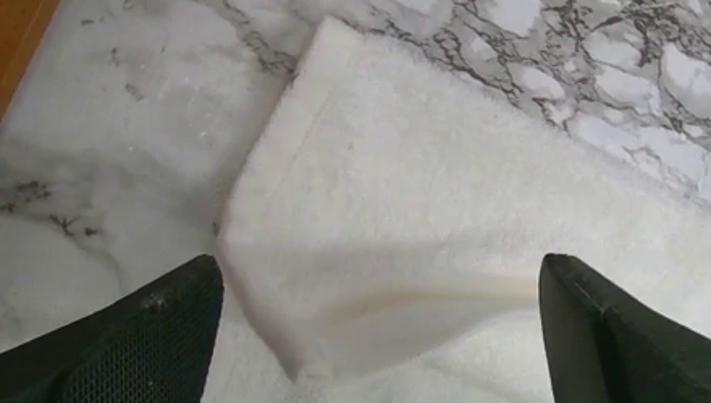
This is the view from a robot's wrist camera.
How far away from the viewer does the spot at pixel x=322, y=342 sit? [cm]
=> 25.1 centimeters or so.
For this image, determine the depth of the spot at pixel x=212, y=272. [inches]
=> I'd say 5.8 inches.
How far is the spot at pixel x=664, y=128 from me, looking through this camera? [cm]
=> 28.9 centimeters, roughly.
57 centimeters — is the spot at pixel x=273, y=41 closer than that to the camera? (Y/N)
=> Y
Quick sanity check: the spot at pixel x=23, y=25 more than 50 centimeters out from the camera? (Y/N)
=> N
